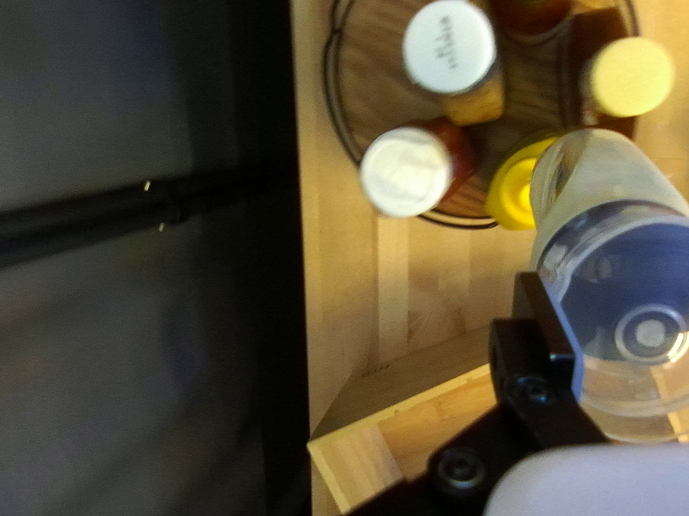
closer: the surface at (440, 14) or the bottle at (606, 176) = the bottle at (606, 176)
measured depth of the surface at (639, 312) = 15.2 centimeters
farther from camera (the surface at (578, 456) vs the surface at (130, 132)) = the surface at (130, 132)
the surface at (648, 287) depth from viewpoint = 15.1 centimeters
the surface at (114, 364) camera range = 57.9 centimeters
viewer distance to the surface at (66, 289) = 52.6 centimeters
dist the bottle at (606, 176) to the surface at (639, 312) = 5.3 centimeters
